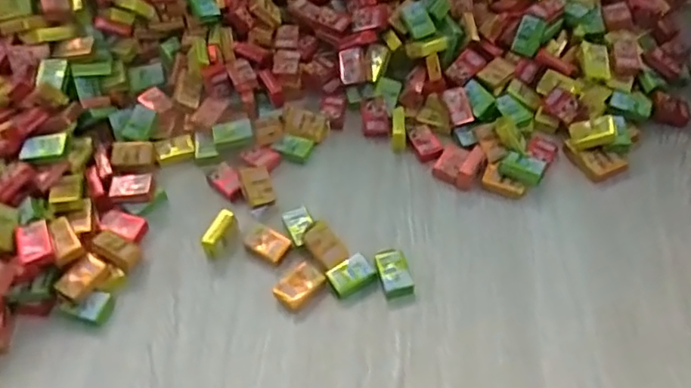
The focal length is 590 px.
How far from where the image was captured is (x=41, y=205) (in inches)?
13.87

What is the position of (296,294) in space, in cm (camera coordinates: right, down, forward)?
(-2.7, 5.6, 32.8)

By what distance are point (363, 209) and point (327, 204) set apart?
0.91 inches

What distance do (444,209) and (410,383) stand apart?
11.3cm

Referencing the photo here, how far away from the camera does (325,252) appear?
0.341 meters

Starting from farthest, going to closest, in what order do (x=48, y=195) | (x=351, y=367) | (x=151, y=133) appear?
(x=151, y=133)
(x=48, y=195)
(x=351, y=367)

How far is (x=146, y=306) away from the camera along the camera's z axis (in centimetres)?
33.6

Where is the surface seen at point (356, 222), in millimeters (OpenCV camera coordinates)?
(7, 18, 367)

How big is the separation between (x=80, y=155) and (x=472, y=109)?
25.7cm

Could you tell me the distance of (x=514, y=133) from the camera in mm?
385

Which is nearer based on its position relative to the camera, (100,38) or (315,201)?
(315,201)

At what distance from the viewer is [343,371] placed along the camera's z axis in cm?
31.0

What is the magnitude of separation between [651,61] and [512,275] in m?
0.199

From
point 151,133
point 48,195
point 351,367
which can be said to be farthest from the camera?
point 151,133

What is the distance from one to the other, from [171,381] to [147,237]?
9.5 cm

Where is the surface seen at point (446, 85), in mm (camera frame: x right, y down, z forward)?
(70, -76, 413)

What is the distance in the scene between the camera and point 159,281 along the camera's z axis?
0.346m

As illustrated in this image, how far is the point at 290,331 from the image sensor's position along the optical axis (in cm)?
32.5

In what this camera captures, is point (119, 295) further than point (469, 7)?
No

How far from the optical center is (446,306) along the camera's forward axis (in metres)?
0.329

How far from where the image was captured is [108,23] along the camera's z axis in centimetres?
42.5

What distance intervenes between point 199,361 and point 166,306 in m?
0.040

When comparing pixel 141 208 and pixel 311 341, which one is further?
pixel 141 208
